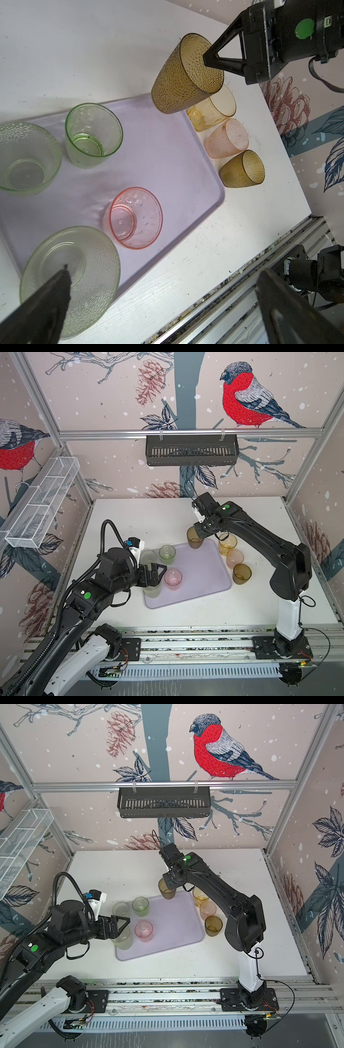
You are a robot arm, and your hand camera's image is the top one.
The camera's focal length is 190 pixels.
Figure out whether the flat pale lavender plastic tray at pixel (166, 155) lies left or right of the hand.
right
Is the dark brown dimpled translucent tumbler at pixel (175, 86) further left than the gripper is?
no
In the tool frame, what's the up-or-down component of the offset to the dark brown dimpled translucent tumbler at pixel (175, 86) from the tool axis (centimetres)? No need to be exact.
up 6 centimetres
Depth estimate for the dark brown dimpled translucent tumbler at pixel (175, 86), please. Answer in centimetres. No need to be exact.
26 centimetres
In the approach direction, what's the distance between the fingertips and the flat pale lavender plastic tray at pixel (166, 155) (centimetres)? No need to be exact.
31 centimetres
